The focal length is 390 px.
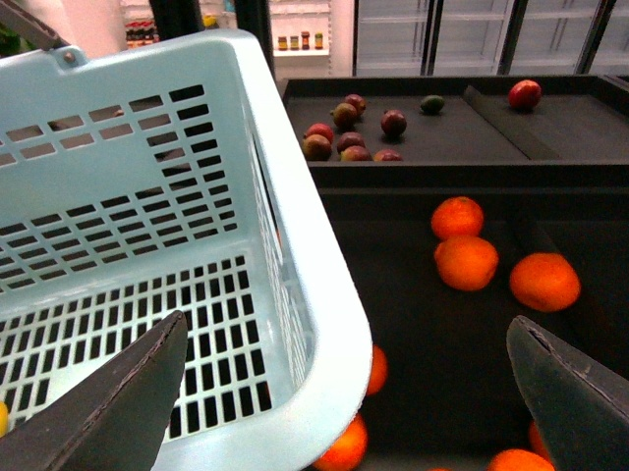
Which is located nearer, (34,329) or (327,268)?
(327,268)

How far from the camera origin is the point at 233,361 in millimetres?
312

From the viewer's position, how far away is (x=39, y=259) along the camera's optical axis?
339 mm

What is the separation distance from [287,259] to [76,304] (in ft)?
0.967

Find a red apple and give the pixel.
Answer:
(525,93)

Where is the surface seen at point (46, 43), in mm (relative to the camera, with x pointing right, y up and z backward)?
(-169, 124, -244)

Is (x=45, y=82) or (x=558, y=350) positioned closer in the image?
(x=558, y=350)

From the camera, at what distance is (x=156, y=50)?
261 millimetres

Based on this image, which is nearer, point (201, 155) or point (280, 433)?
point (280, 433)

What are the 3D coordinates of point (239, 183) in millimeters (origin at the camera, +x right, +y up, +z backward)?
(-66, 49, -340)

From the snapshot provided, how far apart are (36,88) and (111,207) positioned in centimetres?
10.0

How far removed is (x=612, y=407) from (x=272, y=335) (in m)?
0.270

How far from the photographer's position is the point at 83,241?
338mm

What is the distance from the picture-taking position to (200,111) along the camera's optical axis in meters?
0.295

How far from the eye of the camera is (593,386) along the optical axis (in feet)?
0.241

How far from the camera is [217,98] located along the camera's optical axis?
0.285m

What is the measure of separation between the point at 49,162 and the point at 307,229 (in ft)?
0.790

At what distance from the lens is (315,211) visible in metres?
0.160
